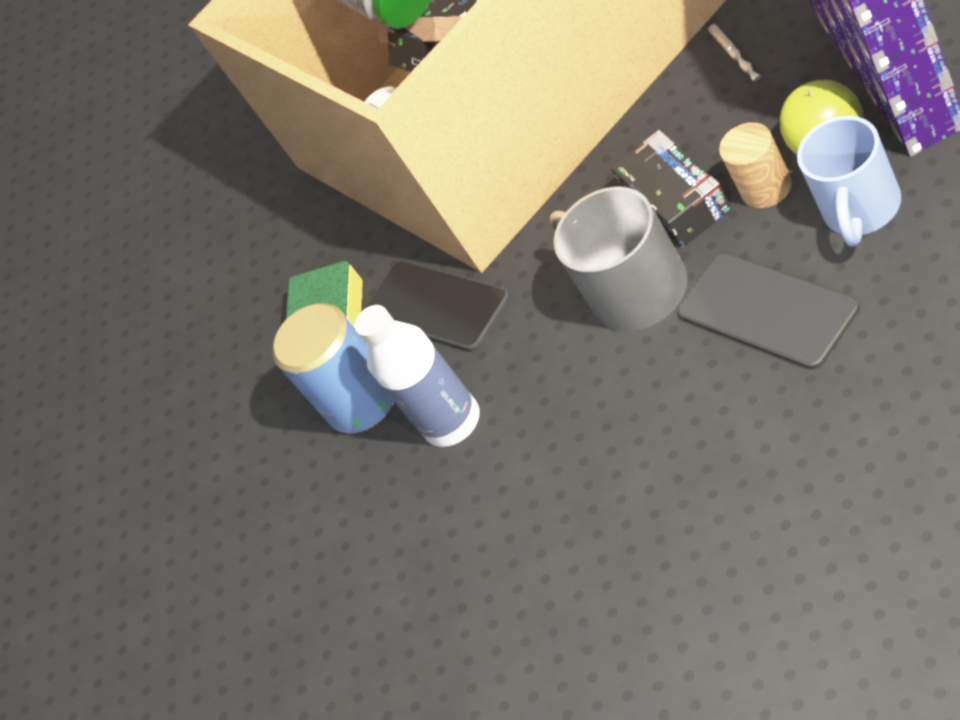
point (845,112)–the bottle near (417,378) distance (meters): 0.43
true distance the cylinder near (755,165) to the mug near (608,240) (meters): 0.15
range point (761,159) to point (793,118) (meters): 0.05
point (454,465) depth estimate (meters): 1.66
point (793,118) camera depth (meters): 1.64
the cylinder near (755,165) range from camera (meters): 1.63
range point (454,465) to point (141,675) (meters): 0.34
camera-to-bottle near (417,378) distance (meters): 1.60
